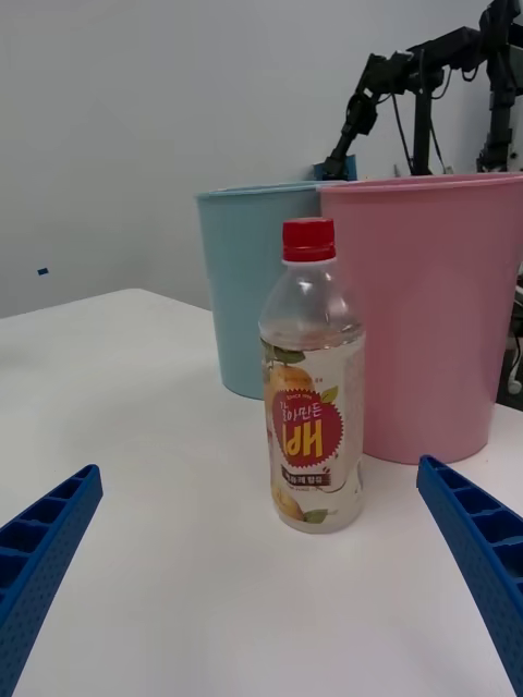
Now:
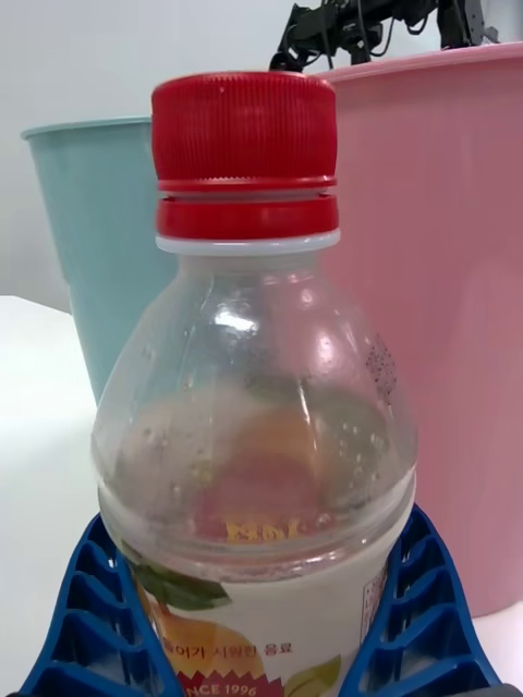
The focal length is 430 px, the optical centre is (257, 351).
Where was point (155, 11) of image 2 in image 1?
[252, 48]
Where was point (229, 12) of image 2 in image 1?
[317, 40]
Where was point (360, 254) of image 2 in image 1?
[362, 263]
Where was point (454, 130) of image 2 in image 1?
[396, 214]
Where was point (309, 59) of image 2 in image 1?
[381, 98]
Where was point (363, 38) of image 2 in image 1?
[422, 87]
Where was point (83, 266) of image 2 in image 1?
[223, 266]
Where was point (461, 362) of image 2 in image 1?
[407, 313]
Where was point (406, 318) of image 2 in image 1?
[382, 292]
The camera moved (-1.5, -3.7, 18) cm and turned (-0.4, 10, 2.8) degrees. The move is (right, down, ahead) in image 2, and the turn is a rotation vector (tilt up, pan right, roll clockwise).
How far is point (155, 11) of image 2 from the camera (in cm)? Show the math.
Match in image 1: (252, 48)
Lens distortion: too large to triangulate
Depth by eye ≈ 140.5 cm
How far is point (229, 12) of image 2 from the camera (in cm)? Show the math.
Match in image 1: (317, 40)
Lens distortion: too large to triangulate
Depth by eye ≈ 163.4 cm
